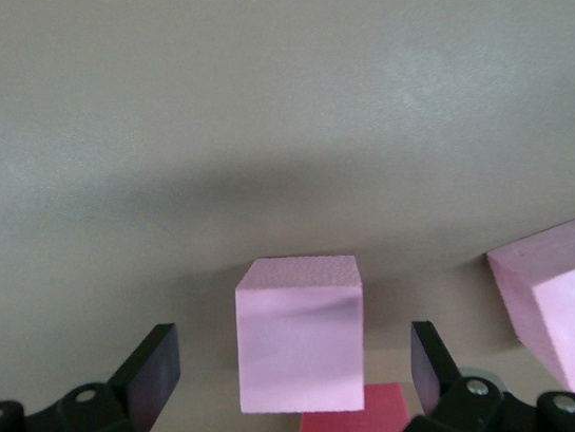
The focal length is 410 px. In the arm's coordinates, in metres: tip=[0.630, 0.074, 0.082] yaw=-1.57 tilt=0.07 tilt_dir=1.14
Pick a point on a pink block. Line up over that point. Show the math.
Pink block: pixel (299, 333)
Spot straight below the gripper: (302, 303)
Error right in the image ≈ -0.002 m
Error up in the image ≈ -0.014 m
Image right, in the arm's axes = (cos(yaw), sin(yaw)) = (cos(-1.57), sin(-1.57)) = (0.001, -1.000)
Image up, in the arm's axes = (-sin(yaw), cos(yaw)) = (1.000, 0.001)
Move = error right · image right + error up · image up = -0.002 · (0.001, -1.000) + (-0.014) · (1.000, 0.001) = (-0.014, 0.002) m
New position = tip + move = (0.630, 0.074) + (-0.014, 0.002) = (0.616, 0.076) m
Distance to move = √((-0.014)² + 0.002²) = 0.014 m
Lined up to begin with (within 0.02 m)? 0.014 < 0.02, so yes
